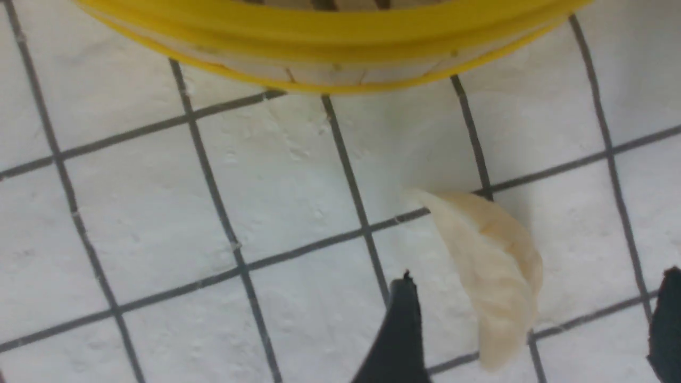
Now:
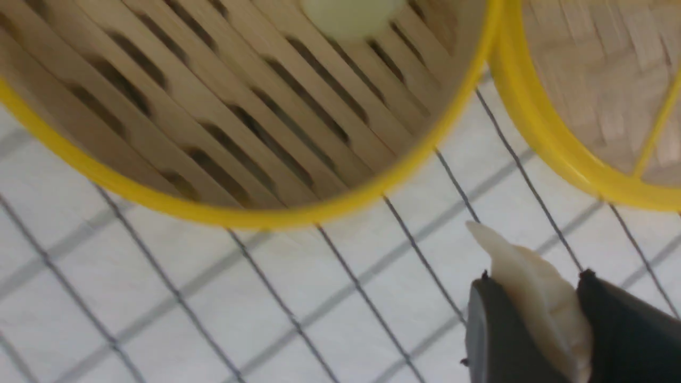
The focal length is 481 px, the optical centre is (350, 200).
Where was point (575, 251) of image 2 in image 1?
out of view
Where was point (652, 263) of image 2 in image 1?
out of view
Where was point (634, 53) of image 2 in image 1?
out of view
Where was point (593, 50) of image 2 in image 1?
out of view
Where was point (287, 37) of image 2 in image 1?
out of view
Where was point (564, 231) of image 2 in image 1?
out of view
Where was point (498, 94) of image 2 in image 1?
out of view
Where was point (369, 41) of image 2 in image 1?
out of view
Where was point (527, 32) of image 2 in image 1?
out of view
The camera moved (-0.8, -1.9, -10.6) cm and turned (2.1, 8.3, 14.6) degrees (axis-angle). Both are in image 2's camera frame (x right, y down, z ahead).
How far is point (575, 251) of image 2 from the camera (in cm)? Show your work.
Same point in image 1: out of view, so can't triangulate
Estimated depth ≈ 29.3 cm
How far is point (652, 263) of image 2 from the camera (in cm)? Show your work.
Same point in image 1: out of view, so can't triangulate
Estimated depth ≈ 30.5 cm
